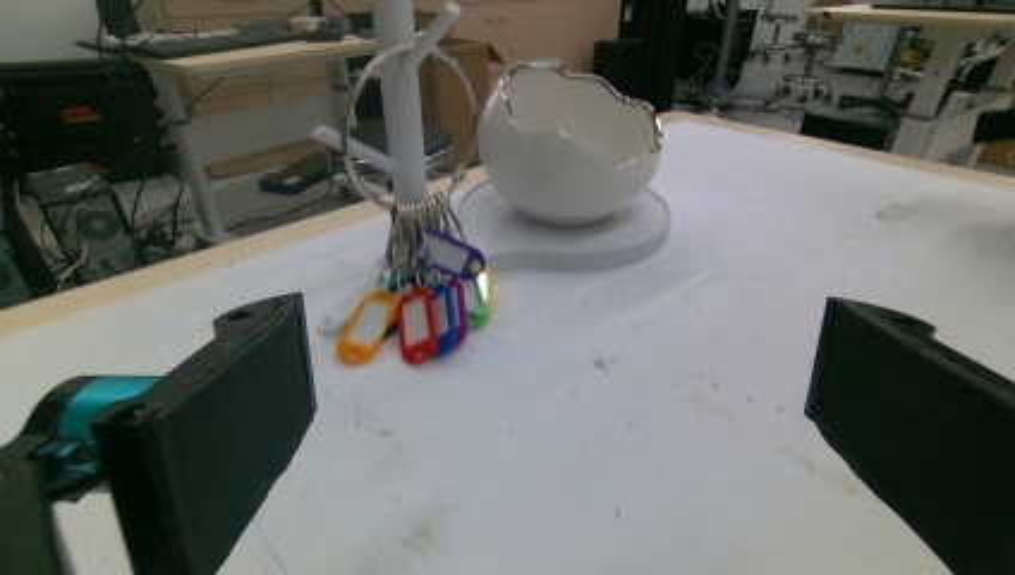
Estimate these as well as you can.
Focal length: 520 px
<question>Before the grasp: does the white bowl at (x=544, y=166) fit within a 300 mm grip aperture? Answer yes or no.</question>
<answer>yes</answer>
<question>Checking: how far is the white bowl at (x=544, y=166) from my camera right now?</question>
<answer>340 mm</answer>
